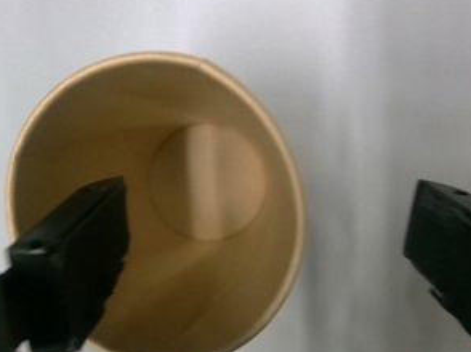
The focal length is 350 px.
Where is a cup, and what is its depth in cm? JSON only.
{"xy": [157, 205], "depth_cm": 16.1}
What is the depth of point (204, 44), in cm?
15.5
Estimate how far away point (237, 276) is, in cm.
11.6
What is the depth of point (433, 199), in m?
0.08
